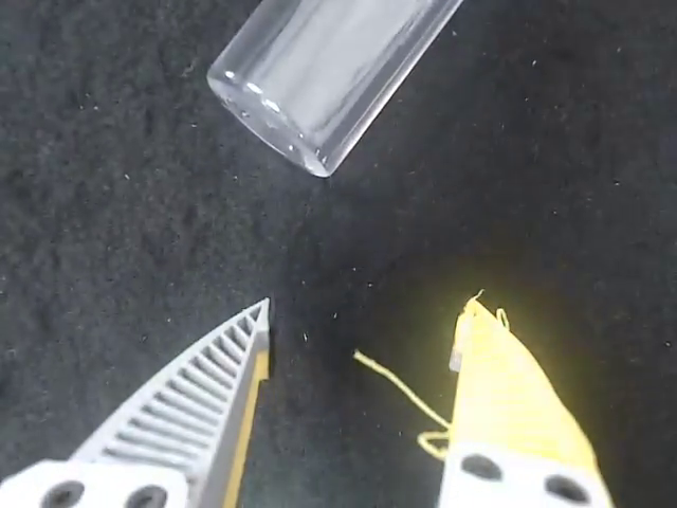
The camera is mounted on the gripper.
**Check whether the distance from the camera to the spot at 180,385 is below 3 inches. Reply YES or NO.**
NO

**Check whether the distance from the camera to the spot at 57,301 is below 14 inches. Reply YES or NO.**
YES

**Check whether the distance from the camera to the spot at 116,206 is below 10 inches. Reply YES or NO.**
YES

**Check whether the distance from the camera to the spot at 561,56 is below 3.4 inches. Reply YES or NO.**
NO

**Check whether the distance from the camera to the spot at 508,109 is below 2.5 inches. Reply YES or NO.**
NO

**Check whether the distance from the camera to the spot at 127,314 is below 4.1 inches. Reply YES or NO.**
NO

